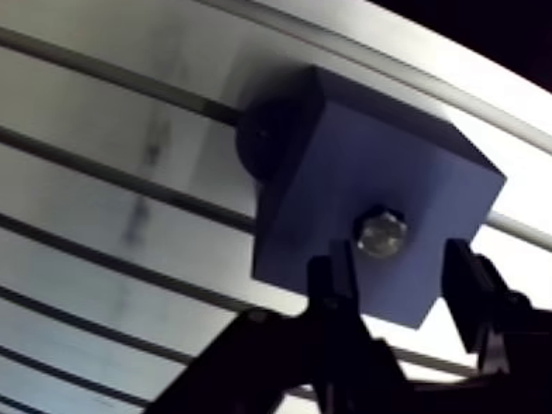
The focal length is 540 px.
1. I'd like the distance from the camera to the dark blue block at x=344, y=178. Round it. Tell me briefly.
Roughly 19 cm.
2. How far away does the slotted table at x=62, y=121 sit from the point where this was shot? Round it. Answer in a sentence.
I'd say 25 cm.
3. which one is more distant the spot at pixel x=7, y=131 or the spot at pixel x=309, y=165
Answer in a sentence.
It would be the spot at pixel x=7, y=131.
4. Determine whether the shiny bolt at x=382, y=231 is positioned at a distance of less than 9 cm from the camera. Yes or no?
No.
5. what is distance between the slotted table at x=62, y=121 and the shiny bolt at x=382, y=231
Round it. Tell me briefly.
Estimated: 16 cm.
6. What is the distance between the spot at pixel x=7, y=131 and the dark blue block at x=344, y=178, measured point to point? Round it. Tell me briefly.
Around 18 cm, point to point.
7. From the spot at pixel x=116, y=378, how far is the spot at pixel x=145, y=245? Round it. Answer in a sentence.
They're about 10 cm apart.
